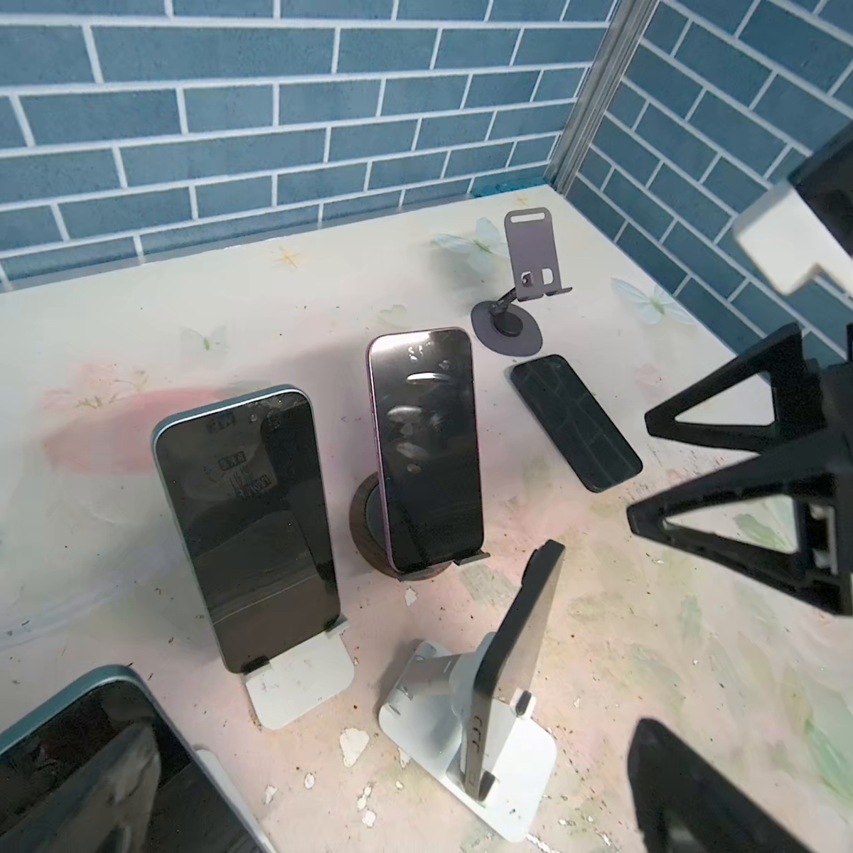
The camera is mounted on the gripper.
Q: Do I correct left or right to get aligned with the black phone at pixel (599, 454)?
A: right
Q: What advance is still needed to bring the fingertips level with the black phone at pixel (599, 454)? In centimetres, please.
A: 35
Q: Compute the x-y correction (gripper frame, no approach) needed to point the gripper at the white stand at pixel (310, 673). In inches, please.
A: left by 2, down by 7
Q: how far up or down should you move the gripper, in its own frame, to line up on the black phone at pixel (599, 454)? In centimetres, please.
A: down by 12
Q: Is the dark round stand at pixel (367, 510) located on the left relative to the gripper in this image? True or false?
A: True
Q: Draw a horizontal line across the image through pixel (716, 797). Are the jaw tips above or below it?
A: Above
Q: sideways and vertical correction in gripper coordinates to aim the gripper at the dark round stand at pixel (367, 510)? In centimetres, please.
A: left by 2, down by 12
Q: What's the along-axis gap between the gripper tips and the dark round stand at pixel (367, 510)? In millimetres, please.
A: 253
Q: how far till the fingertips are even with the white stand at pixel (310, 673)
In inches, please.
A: 6
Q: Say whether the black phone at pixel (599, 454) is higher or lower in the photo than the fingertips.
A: Higher
